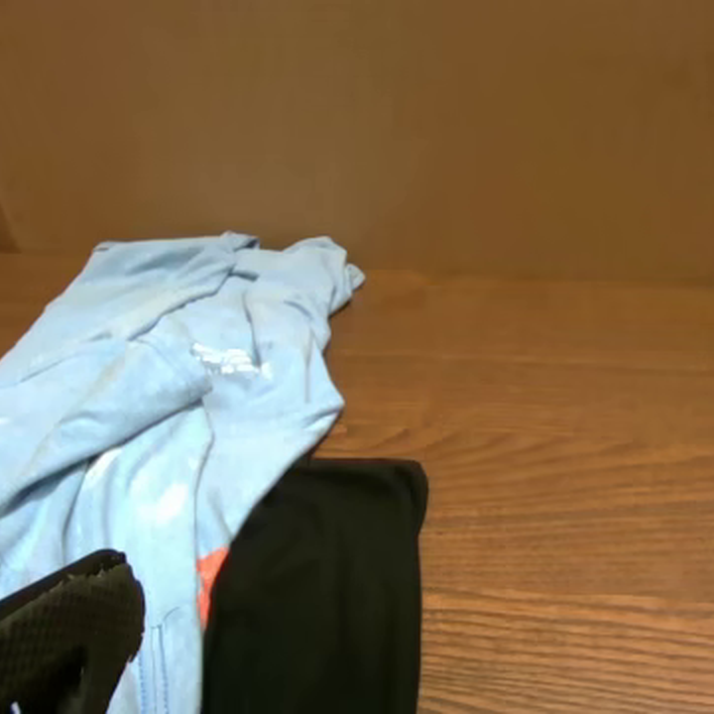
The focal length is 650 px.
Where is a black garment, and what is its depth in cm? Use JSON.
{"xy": [312, 635], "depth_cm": 25.7}
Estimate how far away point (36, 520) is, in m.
0.283
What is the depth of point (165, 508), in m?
0.292
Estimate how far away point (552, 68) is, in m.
0.510
